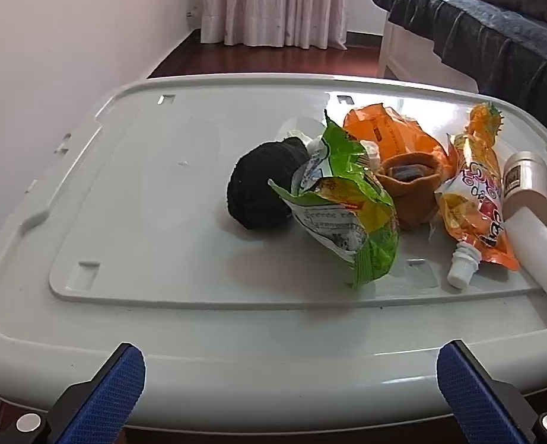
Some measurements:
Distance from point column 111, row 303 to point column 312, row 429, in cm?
I get 13.7 centimetres.
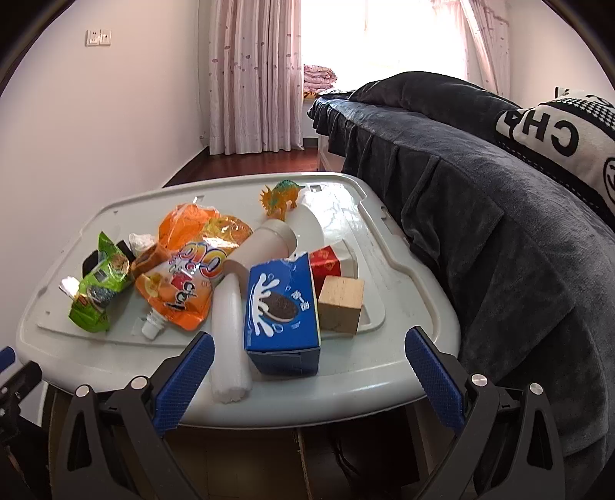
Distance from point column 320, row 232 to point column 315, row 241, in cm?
I get 2.4 centimetres.
